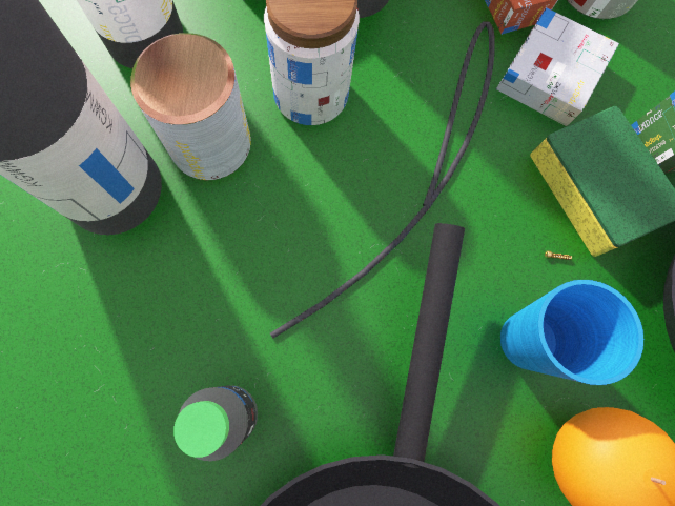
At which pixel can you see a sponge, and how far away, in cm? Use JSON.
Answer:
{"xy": [607, 181], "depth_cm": 41.7}

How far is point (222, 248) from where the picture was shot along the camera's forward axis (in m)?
0.425

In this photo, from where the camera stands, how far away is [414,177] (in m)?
0.451

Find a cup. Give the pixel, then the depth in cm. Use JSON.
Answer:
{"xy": [576, 334], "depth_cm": 39.3}

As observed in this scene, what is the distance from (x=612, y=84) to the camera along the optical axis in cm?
48.5

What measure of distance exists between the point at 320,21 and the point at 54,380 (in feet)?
1.131

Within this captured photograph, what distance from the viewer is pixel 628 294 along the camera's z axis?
1.431ft

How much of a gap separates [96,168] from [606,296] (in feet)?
1.154

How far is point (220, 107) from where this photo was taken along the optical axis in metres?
0.341

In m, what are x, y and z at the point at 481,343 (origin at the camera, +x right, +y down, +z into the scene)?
(0.117, 0.074, 0.419)

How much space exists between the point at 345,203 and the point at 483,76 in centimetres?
18.5

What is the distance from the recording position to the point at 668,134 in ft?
1.348

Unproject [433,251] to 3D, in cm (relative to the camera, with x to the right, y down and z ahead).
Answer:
(6.9, -0.1, 36.6)

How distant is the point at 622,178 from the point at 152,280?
39.8cm

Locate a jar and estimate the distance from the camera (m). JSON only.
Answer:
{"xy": [311, 40], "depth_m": 0.340}

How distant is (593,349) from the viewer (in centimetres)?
37.1

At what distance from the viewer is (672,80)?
489mm
